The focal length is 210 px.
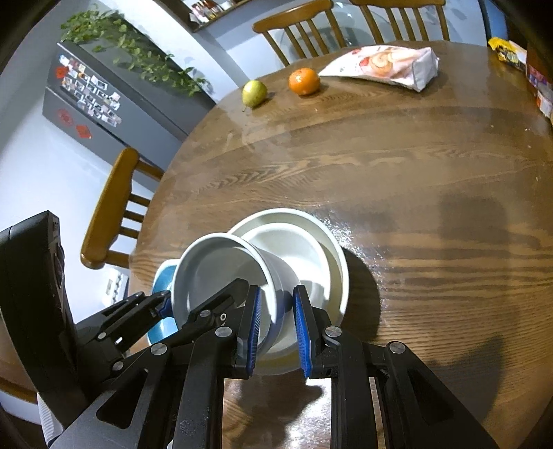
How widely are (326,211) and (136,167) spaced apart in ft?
2.197

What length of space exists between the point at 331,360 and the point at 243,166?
323mm

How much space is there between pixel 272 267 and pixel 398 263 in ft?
0.406

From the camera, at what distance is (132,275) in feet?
1.350

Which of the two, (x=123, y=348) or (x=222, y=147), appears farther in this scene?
(x=222, y=147)

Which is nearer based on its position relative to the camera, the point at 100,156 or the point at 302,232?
the point at 302,232

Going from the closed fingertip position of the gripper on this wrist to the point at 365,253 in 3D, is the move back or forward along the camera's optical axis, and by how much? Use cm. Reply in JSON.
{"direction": "forward", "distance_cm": 5.8}

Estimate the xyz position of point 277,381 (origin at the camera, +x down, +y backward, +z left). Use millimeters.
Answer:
(144, -176, -3)

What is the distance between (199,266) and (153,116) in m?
1.200

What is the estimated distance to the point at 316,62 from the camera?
15.35 inches

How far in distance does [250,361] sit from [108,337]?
3.87 inches

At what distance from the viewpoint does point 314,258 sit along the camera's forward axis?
16.0 cm

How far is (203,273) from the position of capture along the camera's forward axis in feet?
0.468

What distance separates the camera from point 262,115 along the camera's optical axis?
1.250 ft

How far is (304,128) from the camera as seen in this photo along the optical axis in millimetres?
301

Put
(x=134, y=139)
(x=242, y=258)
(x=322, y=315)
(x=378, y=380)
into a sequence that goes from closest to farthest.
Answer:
(x=378, y=380) → (x=322, y=315) → (x=242, y=258) → (x=134, y=139)

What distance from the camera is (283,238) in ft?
0.581

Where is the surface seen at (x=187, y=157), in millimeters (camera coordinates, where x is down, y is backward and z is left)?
(-203, -487, 223)

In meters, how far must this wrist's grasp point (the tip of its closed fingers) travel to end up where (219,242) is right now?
0.049

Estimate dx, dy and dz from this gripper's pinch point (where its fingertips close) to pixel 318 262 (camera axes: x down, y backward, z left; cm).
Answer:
(-1.7, -2.7, -3.2)

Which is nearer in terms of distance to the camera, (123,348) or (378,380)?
(378,380)

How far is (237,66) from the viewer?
3.537 ft

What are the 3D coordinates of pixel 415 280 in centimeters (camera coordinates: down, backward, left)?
(3.9, -15.3, -12.2)

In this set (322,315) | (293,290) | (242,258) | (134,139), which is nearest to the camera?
(322,315)

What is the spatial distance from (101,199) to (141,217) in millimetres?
147

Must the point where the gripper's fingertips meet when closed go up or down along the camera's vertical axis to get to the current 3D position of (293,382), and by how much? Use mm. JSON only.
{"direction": "down", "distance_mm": 103}

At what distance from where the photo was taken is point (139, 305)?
127 mm
